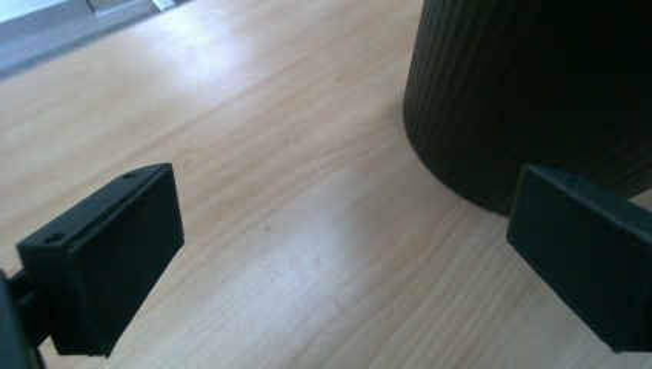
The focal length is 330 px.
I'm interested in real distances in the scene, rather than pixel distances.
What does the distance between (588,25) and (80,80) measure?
0.40 meters

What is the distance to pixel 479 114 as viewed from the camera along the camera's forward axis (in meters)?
0.20

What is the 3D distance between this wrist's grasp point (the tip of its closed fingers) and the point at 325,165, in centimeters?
16.8

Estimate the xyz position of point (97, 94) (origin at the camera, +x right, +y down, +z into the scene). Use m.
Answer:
(-0.217, -0.086, 0.315)

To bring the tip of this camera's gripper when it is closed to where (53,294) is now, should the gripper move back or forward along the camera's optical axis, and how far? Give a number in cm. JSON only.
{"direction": "back", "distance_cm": 5.1}

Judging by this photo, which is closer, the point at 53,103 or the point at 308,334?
the point at 308,334

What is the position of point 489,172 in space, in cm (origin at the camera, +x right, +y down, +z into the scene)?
(10.9, -0.8, 22.1)

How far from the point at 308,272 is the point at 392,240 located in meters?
0.07

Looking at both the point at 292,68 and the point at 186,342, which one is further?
the point at 292,68

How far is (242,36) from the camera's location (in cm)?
36.0

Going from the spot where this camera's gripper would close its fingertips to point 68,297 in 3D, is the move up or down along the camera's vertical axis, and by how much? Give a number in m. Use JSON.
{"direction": "down", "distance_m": 0.024}

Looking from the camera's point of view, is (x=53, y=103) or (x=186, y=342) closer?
(x=186, y=342)

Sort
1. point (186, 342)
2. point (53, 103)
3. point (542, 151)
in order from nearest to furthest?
point (542, 151) → point (186, 342) → point (53, 103)

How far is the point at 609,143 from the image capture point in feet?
0.53

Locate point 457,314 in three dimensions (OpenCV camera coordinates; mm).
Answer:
(86, 84, 216)

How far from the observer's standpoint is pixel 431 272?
0.754ft

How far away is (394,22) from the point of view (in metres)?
0.37

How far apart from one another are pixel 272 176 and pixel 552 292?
0.22 m

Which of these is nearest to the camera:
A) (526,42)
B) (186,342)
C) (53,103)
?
(526,42)

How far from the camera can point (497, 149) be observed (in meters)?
0.20

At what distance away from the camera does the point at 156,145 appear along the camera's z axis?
285mm

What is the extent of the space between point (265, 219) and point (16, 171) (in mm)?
212

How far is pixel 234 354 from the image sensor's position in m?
0.20

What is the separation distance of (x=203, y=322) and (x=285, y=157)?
0.14m

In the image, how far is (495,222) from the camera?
24.9 centimetres

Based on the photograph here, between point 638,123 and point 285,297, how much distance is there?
0.21m

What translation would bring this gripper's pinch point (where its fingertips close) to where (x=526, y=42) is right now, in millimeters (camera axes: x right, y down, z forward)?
(89, -62, 46)
